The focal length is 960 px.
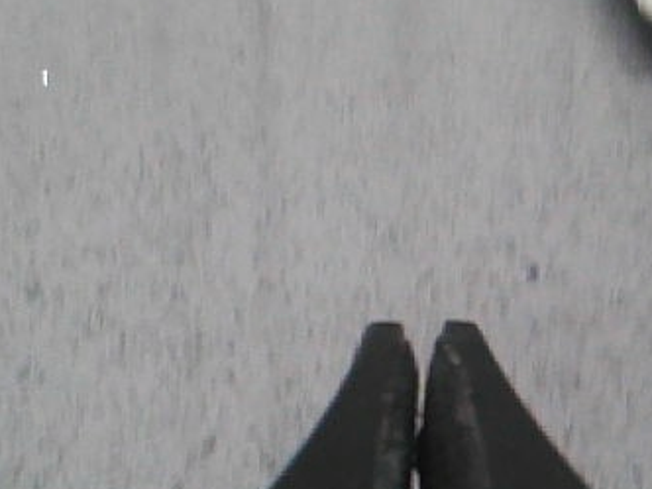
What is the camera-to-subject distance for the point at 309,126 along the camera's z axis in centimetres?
37.3

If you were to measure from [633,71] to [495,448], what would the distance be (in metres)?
0.342

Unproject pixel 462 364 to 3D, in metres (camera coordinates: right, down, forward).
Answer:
(0.014, 0.012, 0.099)

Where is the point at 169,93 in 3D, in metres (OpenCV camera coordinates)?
(-0.066, -0.064, 0.411)

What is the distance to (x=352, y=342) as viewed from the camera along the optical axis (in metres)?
0.261

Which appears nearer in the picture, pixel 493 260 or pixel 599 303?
pixel 599 303

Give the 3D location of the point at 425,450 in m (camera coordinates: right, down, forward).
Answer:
(0.011, 0.022, 0.105)

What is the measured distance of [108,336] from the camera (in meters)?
0.273

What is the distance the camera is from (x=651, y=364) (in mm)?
242

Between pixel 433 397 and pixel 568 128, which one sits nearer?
pixel 433 397

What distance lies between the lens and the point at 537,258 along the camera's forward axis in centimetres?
28.6

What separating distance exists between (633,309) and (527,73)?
0.164 metres

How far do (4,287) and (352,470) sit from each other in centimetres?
23.6

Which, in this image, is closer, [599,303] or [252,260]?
[599,303]

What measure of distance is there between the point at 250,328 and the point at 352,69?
0.181 metres

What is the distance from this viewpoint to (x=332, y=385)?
0.248 metres

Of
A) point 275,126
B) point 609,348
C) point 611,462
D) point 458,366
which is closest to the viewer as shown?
point 458,366

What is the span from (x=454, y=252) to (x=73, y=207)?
0.131 m

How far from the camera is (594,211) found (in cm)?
30.5

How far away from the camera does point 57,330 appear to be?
277mm

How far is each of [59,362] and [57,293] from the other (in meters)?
0.032

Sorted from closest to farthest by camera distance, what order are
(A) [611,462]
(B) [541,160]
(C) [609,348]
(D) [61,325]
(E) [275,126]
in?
(A) [611,462], (C) [609,348], (D) [61,325], (B) [541,160], (E) [275,126]

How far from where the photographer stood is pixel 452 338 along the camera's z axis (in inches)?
4.17
